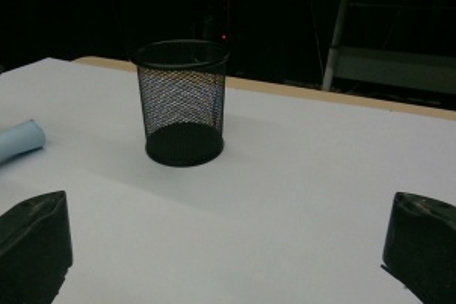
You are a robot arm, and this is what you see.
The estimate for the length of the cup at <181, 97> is 12.6 centimeters.
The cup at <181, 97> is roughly 7.7 centimeters across.
